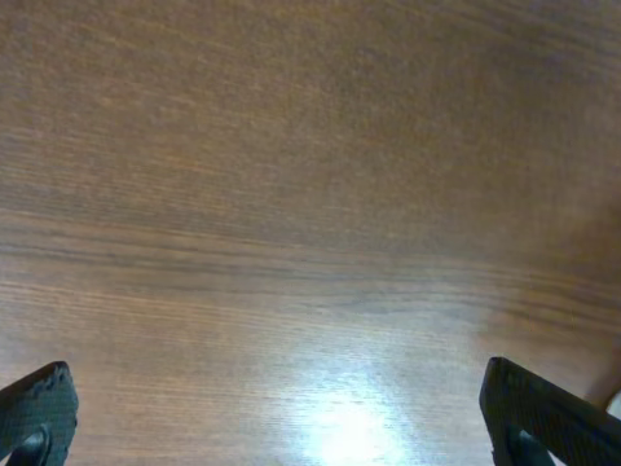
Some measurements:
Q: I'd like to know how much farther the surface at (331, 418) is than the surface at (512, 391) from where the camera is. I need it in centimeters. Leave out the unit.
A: 18.3
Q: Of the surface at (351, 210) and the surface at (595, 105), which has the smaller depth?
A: surface at (351, 210)
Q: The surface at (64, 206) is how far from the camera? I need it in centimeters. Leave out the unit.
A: 19.6
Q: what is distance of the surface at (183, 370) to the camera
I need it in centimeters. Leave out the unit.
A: 23.2
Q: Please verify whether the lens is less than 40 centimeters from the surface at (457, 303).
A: Yes
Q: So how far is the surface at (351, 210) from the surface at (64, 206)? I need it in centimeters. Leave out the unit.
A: 15.0
